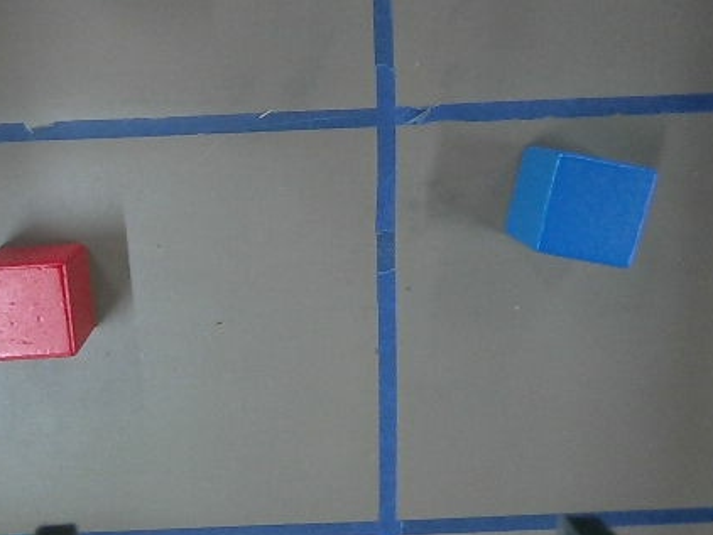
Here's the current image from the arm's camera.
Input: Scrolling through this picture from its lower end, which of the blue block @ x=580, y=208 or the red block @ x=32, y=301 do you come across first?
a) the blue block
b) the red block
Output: b
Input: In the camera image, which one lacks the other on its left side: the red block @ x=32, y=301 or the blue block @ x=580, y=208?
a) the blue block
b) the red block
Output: b
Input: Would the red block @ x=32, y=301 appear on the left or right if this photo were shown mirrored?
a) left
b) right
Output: b
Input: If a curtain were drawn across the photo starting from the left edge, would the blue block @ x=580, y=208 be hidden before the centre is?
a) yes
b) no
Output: b
